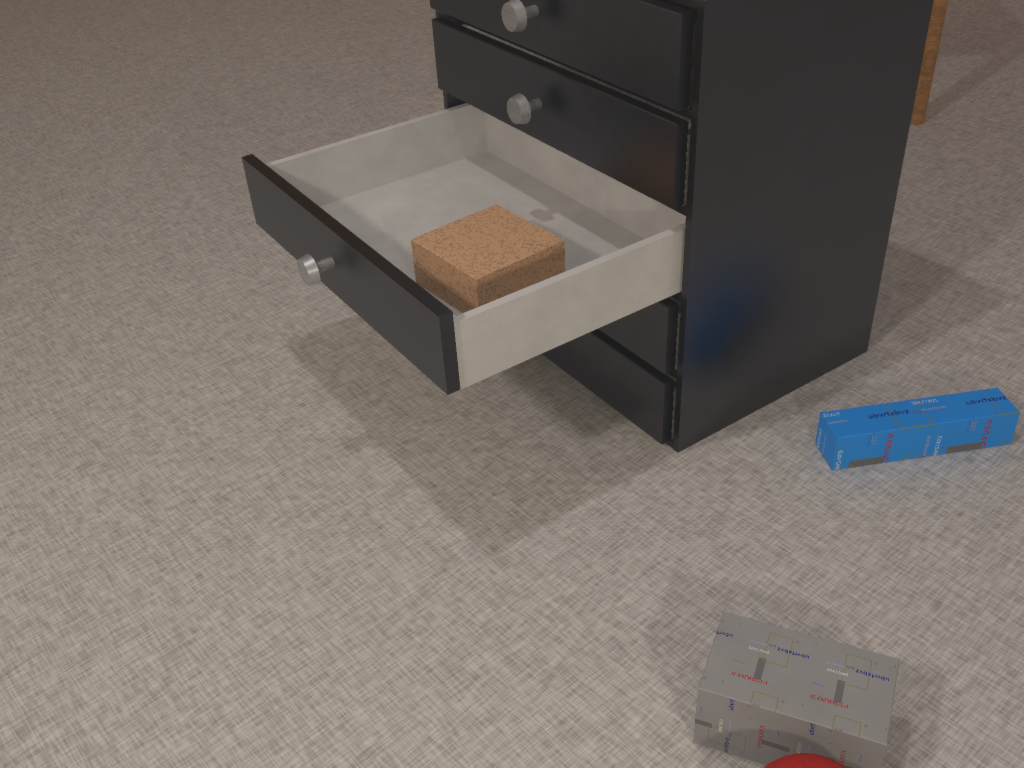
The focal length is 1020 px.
I need to know which is nearer the camera, pixel (778, 647) or the box @ (485, 257).
Pixel (778, 647).
For this image, determine the depth of pixel (821, 344).
Approximately 41.4 in.
From this vantage point, how far off is pixel (896, 286)?
Approximately 47.9 in.
how far is it pixel (778, 647) to the box @ (485, 257)
Approximately 15.4 in.
What's the depth to pixel (861, 416)?
Approximately 37.8 in.
